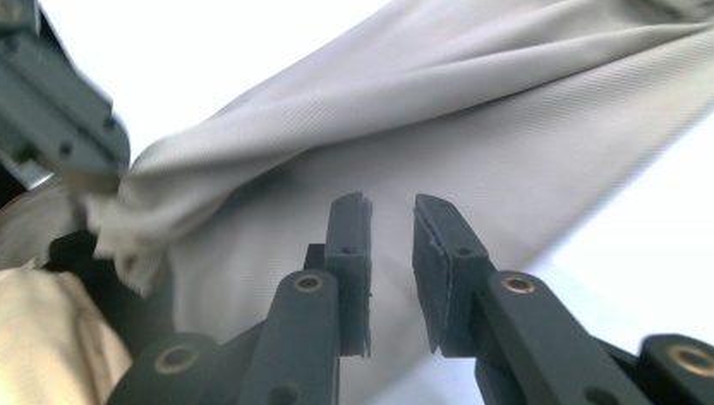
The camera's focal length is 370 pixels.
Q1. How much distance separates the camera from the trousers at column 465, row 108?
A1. Around 16.7 cm

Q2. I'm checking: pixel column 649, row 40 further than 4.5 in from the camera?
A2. Yep

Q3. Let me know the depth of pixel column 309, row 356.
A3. Around 4.9 cm

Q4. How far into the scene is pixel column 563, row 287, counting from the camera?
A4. Around 11.2 cm

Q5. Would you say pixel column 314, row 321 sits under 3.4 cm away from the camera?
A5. Nope

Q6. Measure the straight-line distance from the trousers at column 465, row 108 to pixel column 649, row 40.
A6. Around 9.2 cm

